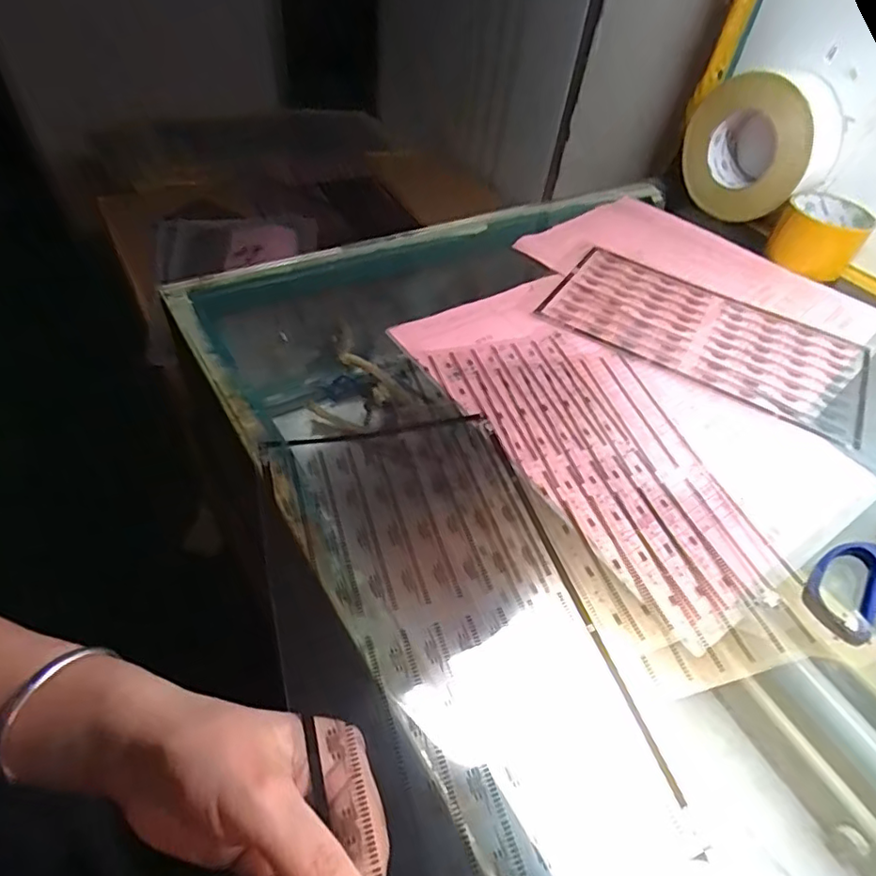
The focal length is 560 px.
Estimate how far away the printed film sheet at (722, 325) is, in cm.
48.2
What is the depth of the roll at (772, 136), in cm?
60.2
